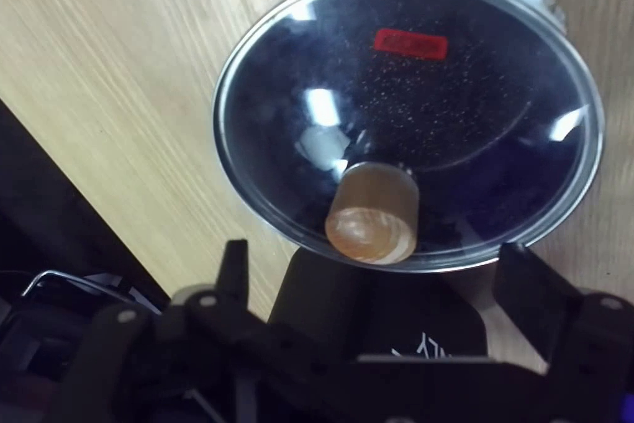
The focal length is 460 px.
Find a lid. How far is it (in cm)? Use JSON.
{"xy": [410, 73], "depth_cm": 17.1}
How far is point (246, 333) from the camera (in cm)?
9.5
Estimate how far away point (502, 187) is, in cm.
20.5
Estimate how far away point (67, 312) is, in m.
1.508
